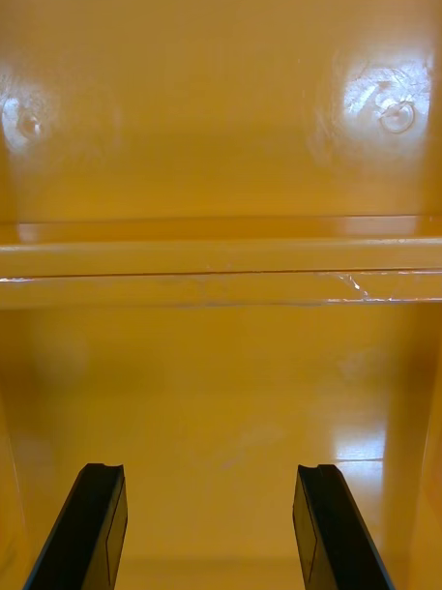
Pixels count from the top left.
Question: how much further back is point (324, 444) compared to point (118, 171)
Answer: 0.055 m.

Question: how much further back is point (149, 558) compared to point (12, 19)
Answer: 0.103 m.

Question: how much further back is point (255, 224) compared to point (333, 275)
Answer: 0.034 m.

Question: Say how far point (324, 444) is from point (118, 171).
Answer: 0.232 m.

